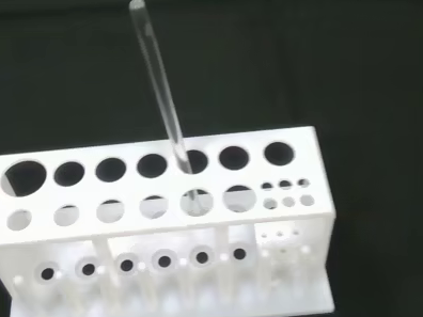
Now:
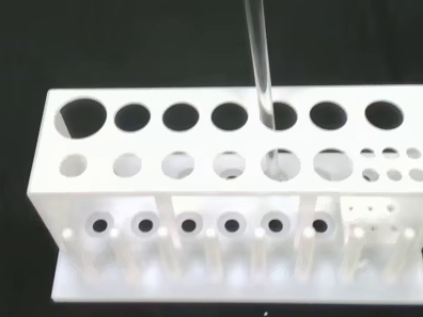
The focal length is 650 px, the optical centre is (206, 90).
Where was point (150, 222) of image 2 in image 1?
[92, 266]
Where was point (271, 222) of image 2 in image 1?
[198, 255]
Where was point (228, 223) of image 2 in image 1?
[161, 260]
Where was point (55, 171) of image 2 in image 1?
[3, 226]
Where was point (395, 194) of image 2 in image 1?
[290, 218]
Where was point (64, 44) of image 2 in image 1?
[6, 114]
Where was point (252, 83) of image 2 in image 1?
[176, 136]
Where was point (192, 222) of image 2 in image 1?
[130, 262]
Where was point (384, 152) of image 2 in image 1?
[280, 184]
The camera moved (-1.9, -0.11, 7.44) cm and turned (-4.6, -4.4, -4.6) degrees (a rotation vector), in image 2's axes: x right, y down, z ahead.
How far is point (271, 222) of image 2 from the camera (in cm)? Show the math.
Match in image 1: (198, 255)
Lens distortion: small
Corrected for the turn = (198, 255) rotated by (4.6, 4.4, 4.6) degrees = (237, 201)
Parallax in x = 237 - 271 = -34 px
Pixels from centre = 237 - 206 = 31 px
Depth = (focal length * move right - pixels from centre * move ahead) / parallax = (650 * (-1.9) - 31 * 7.44) / (-34) = (-1235 - 230.64) / (-34) = -1465.64 / (-34) = 43.1 cm
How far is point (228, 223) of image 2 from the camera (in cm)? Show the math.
Match in image 1: (161, 260)
Lens distortion: small
Corrected for the turn = (161, 260) rotated by (4.6, 4.4, 4.6) degrees = (200, 203)
Parallax in x = 200 - 228 = -28 px
Pixels from centre = 200 - 206 = -6 px
Depth = (focal length * move right - pixels from centre * move ahead) / parallax = (650 * (-1.9) - (-6) * 7.44) / (-28) = (-1235 - (-44.64)) / (-28) = -1190.36 / (-28) = 42.5 cm
